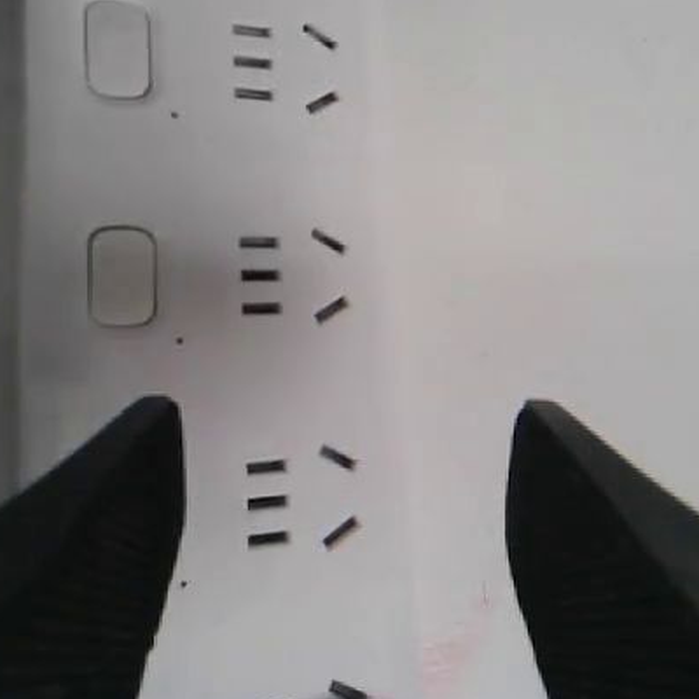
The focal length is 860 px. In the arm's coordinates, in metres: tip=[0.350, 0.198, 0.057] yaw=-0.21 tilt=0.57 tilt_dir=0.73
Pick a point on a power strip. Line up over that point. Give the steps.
Power strip: pixel (287, 179)
Going straight down, the gripper lands at: (269, 470)
Error right in the image ~ 0.003 m
Error up in the image ~ 0.054 m
Image right, in the arm's axes = (cos(yaw), sin(yaw)) = (cos(-0.21), sin(-0.21)) = (0.978, -0.208)
Image up, in the arm's axes = (-sin(yaw), cos(yaw)) = (0.208, 0.978)
Move = error right * image right + error up * image up = 0.003 * (0.978, -0.208) + 0.054 * (0.208, 0.978) = (0.014, 0.052) m
Goal = tip + move = (0.350, 0.198) + (0.014, 0.052) = (0.364, 0.250) m
Length of the move = sqrt(0.014**2 + 0.052**2) = 0.054 m
Lined up before moving (within 0.02 m)? 0.054 >= 0.02, so no
